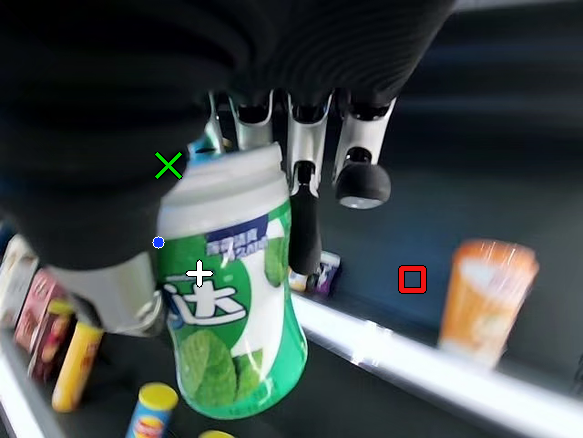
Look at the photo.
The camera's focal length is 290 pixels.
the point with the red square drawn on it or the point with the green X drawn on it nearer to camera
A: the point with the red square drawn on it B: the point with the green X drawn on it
B

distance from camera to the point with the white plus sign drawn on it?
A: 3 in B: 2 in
A

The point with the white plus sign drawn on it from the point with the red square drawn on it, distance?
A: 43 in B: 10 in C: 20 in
C

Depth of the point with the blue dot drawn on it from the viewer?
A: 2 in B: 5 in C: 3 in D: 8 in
C

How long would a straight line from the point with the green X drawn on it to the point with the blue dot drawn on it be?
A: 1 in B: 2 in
A

